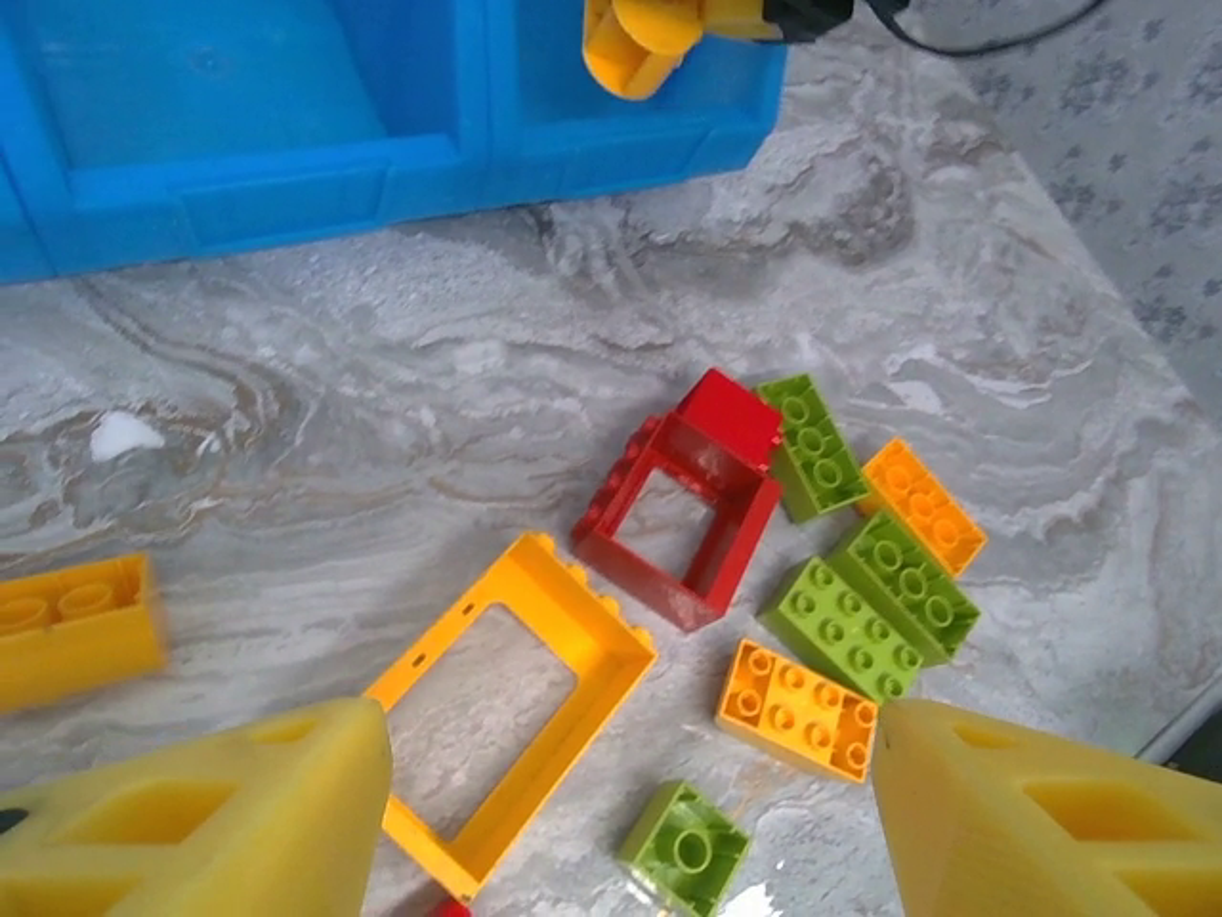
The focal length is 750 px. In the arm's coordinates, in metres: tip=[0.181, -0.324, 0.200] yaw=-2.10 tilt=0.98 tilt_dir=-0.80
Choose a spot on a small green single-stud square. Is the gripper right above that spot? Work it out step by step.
Small green single-stud square: at (684, 851)
Where the gripper would land: (427, 806)
Offset right in the image ~ 0.085 m
Offset up in the image ~ -0.013 m
Image right, in the arm's axes = (cos(yaw), sin(yaw)) = (cos(-2.10), sin(-2.10)) = (-0.505, -0.863)
Image up, in the arm's axes = (-sin(yaw), cos(yaw)) = (0.863, -0.505)
Move = offset right * image right + offset up * image up = 0.085 * (-0.505, -0.863) + (-0.013) * (0.863, -0.505) = (-0.054, -0.067) m
Target = tip + move = (0.181, -0.324) + (-0.054, -0.067) = (0.127, -0.391) m
Length of the move = sqrt((-0.054)**2 + (-0.067)**2) = 0.086 m
Lined up (within 0.02 m)? 0.086 >= 0.02, so no
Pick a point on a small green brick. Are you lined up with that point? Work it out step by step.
Small green brick: at (881, 558)
Where the gripper would land: (427, 806)
Offset right in the image ~ 0.183 m
Offset up in the image ~ 0.103 m
Image right, in the arm's axes = (cos(yaw), sin(yaw)) = (cos(-2.10), sin(-2.10)) = (-0.505, -0.863)
Image up, in the arm's axes = (-sin(yaw), cos(yaw)) = (0.863, -0.505)
Move = offset right * image right + offset up * image up = 0.183 * (-0.505, -0.863) + 0.103 * (0.863, -0.505) = (-0.004, -0.210) m
Target = tip + move = (0.181, -0.324) + (-0.004, -0.210) = (0.177, -0.534) m
Length of the move = sqrt((-0.004)**2 + (-0.210)**2) = 0.210 m
Lined up (within 0.02 m)? 0.210 >= 0.02, so no
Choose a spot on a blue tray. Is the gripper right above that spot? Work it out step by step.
Blue tray: at (172, 128)
Where the gripper would land: (427, 806)
Offset right in the image ~ -0.136 m
Offset up in the image ~ 0.250 m
Image right, in the arm's axes = (cos(yaw), sin(yaw)) = (cos(-2.10), sin(-2.10)) = (-0.505, -0.863)
Image up, in the arm's axes = (-sin(yaw), cos(yaw)) = (0.863, -0.505)
Move = offset right * image right + offset up * image up = -0.136 * (-0.505, -0.863) + 0.250 * (0.863, -0.505) = (0.284, -0.009) m
Target = tip + move = (0.181, -0.324) + (0.284, -0.009) = (0.465, -0.333) m
Length of the move = sqrt(0.284**2 + (-0.009)**2) = 0.284 m
Lined up (within 0.02 m)? 0.284 >= 0.02, so no
